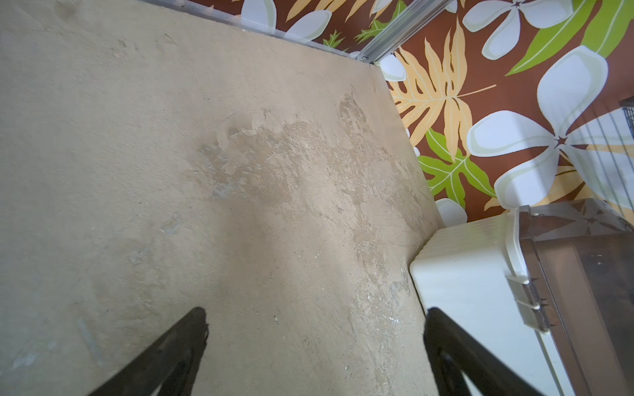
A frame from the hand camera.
Which object, pixel (55, 234) or pixel (264, 207), has more distance to the camera? Answer in a sentence. Of the two, pixel (55, 234) and pixel (264, 207), the farther is pixel (264, 207).
Are the camera and pixel (283, 321) separated by more than 40 cm? no
So how far away from us is pixel (334, 88) in this picture? (in cm) Answer in a sentence. In camera coordinates, pixel (334, 88) has a depth of 34.0 cm.
In this picture, how far from the camera is pixel (358, 313)? (in cm) Answer in a sentence. The distance from the camera to pixel (358, 313) comes out to 24.3 cm.
Find the depth of pixel (221, 92). (in cm) Answer in a sentence. From where the picture was taken, pixel (221, 92) is about 20.3 cm away.
Estimate the distance that separates pixel (334, 88) and pixel (358, 313). (in cm) Answer in a sentence. The distance from pixel (334, 88) to pixel (358, 313) is 29.0 cm.
What's the 3D distance pixel (560, 95) to pixel (264, 207)? (in cm) Answer in a sentence. Measured in 3D, the distance from pixel (560, 95) to pixel (264, 207) is 51.9 cm.
